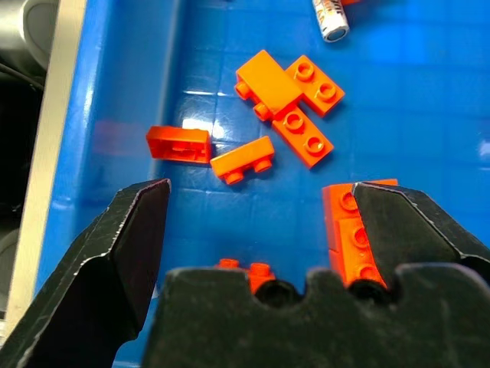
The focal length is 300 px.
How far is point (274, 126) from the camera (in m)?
0.16
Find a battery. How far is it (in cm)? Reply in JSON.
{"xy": [331, 15], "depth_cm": 15.9}
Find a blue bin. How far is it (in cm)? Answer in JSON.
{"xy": [158, 60], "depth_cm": 15.5}
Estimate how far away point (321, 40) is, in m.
0.17
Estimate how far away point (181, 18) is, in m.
0.17
